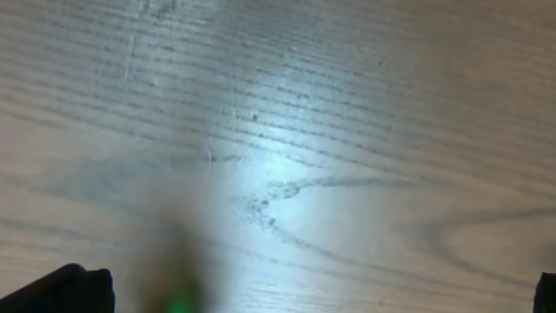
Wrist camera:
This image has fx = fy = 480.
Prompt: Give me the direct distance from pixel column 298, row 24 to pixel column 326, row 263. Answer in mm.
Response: 163

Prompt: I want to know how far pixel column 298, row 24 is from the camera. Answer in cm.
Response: 21.7

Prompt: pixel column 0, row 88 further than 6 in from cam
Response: yes

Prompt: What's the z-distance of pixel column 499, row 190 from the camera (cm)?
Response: 27.9

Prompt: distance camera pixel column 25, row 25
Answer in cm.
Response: 21.8

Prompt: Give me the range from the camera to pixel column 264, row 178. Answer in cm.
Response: 27.1

